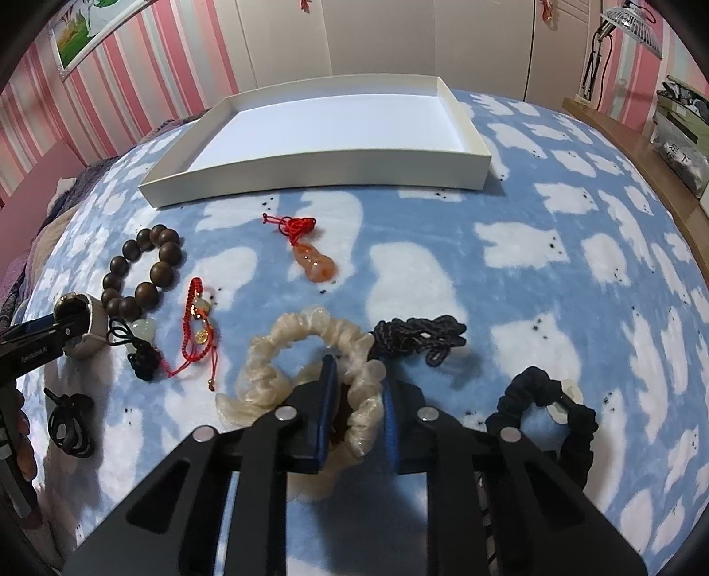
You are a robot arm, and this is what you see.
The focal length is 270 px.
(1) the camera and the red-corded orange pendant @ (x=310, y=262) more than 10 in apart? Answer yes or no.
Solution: no
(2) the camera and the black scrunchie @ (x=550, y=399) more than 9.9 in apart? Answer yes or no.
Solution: no
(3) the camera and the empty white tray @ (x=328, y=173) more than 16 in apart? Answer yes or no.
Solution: no
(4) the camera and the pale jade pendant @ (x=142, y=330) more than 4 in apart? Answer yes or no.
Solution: yes
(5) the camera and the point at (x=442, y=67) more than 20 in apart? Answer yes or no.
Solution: yes
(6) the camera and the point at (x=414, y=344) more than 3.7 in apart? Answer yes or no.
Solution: yes
